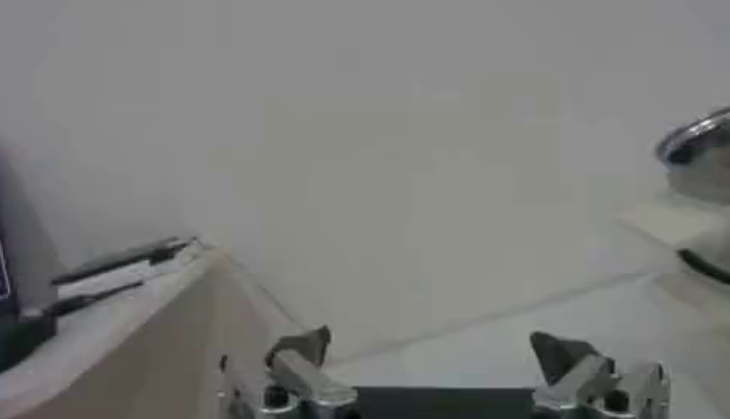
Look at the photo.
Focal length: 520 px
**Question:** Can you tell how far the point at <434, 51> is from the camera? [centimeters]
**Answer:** 63.1 centimeters.

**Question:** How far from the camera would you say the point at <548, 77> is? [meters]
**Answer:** 0.618 meters.

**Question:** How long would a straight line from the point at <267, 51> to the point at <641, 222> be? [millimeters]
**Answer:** 498 millimeters.

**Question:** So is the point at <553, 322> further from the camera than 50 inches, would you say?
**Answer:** Nope.

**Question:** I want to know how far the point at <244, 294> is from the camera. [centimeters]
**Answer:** 74.4 centimeters.

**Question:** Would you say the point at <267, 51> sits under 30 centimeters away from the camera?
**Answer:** Nope.

